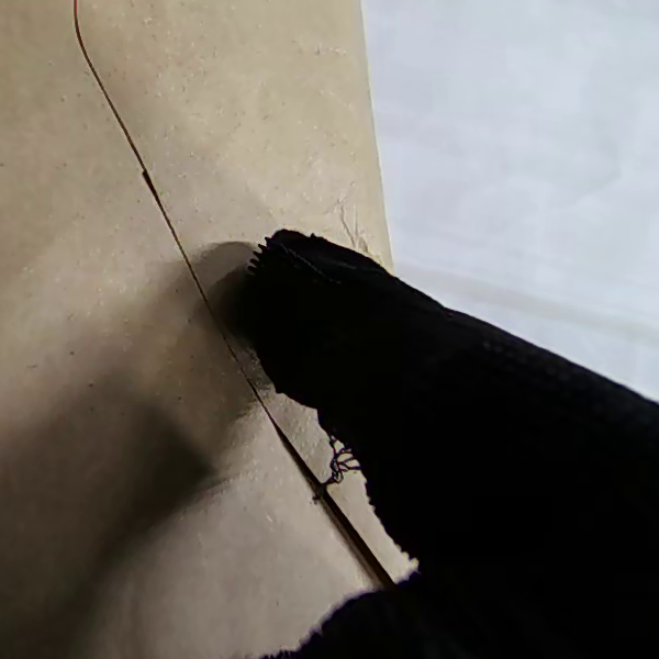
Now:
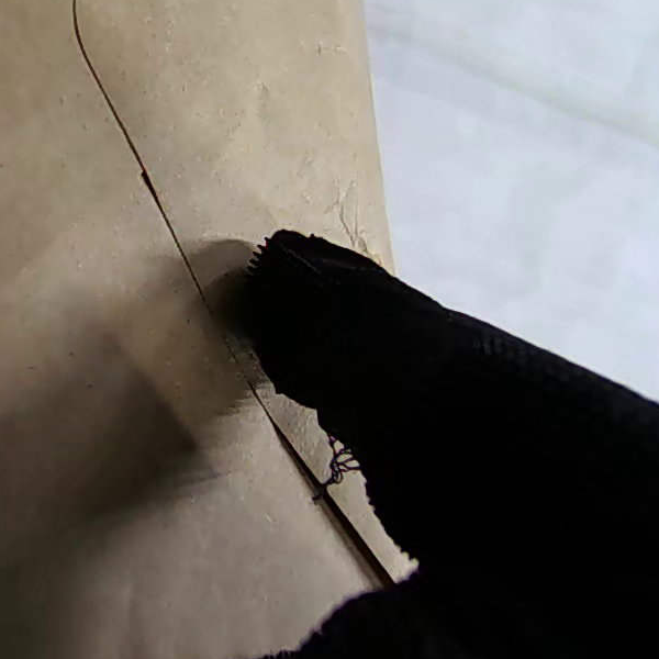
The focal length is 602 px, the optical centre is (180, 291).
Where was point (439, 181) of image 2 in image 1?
[510, 74]
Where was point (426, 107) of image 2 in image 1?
out of view
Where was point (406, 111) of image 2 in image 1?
[473, 0]
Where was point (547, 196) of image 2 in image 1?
[629, 81]
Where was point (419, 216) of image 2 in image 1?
[487, 113]
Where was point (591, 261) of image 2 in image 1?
out of view
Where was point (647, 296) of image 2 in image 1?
out of view
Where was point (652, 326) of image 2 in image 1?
out of view
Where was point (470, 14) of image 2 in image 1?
out of view
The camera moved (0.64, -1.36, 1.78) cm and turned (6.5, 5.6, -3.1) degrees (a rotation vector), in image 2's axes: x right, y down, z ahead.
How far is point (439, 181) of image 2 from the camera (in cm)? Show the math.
Same point in image 1: (510, 74)
Lens distortion: small
Without the rotation = (510, 74) rotated by (-6.5, -5.6, 3.1) degrees = (437, 172)
Disparity in y = 172 − 181 = -9 px, too small to triangulate
Estimated depth ≈ 57.0 cm
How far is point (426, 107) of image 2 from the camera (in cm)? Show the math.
Same point in image 1: out of view, so can't triangulate
Estimated depth ≈ 57.8 cm
